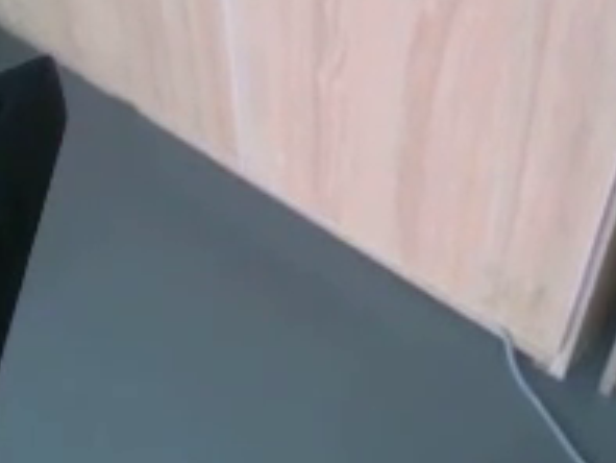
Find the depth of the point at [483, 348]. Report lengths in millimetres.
1173 millimetres
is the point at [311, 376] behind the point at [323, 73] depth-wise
Yep
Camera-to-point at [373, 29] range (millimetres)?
914 millimetres
